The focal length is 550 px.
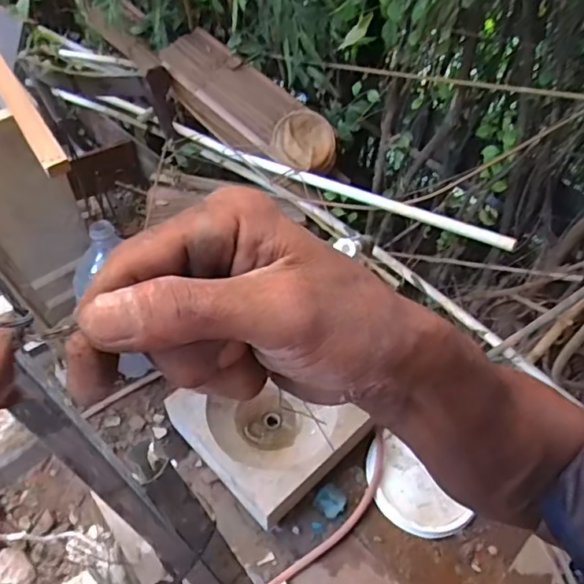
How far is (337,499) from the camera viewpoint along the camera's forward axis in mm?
1445

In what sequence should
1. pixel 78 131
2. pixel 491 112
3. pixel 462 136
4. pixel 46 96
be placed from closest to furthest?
1. pixel 491 112
2. pixel 462 136
3. pixel 46 96
4. pixel 78 131

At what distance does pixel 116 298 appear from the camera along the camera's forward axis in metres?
0.180

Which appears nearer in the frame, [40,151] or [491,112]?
[40,151]

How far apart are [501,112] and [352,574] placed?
1152mm

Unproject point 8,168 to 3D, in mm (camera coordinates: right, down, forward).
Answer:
(-620, -269, 1204)

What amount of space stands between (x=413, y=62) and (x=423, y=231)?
44.1cm

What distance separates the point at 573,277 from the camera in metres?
1.107

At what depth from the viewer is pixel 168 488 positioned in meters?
0.525

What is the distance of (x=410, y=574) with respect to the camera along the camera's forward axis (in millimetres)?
1384

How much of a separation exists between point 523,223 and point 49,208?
45.97 inches

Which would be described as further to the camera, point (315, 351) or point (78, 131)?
point (78, 131)

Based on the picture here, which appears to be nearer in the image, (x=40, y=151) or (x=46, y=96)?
(x=40, y=151)

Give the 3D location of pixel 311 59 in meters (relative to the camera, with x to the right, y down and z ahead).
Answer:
(0.045, -0.539, 1.275)

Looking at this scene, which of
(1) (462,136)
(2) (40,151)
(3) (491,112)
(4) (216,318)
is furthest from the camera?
(1) (462,136)

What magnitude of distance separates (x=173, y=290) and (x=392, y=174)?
126.4 centimetres

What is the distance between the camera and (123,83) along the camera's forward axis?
1.425 metres

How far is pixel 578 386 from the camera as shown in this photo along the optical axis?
1.301 m

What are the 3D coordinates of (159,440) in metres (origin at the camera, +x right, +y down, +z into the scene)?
(-0.373, 0.417, 1.549)

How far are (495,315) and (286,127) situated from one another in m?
0.734

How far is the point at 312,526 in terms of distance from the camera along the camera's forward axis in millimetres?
1418

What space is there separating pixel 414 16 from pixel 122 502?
1.014 m

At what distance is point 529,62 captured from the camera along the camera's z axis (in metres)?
1.155
